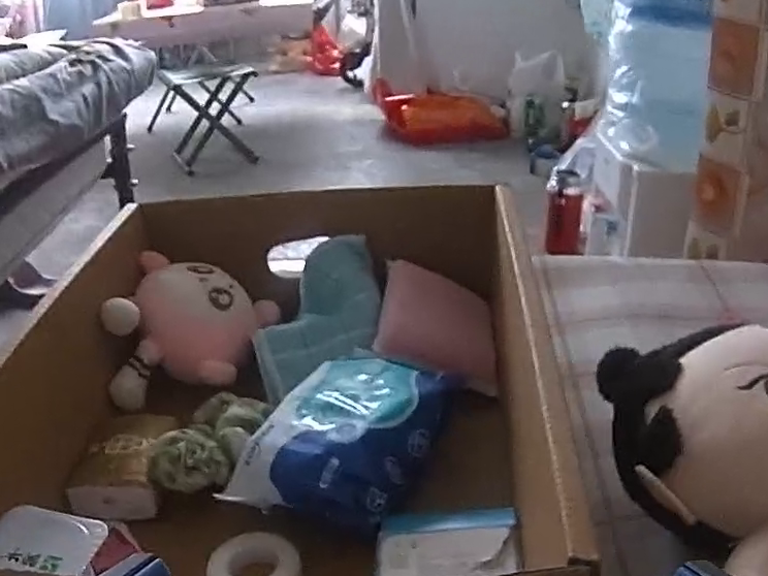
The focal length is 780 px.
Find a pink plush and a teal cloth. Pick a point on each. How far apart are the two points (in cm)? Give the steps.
Pink plush: pixel (196, 322), depth ≈ 49.7 cm
Teal cloth: pixel (327, 302), depth ≈ 54.1 cm
Difference across the image ≈ 8.4 cm
Depth difference = 54.1 - 49.7 = 4.4 cm
Straight-line distance = √(difference across the image² + depth difference²) = √(8.4² + 4.4²) = 9.5 cm
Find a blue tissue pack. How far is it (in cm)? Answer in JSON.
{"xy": [338, 447], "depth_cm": 39.7}
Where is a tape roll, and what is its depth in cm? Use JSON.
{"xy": [253, 560], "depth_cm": 39.3}
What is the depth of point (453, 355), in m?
0.488
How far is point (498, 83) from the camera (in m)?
2.596
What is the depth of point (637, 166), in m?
1.134
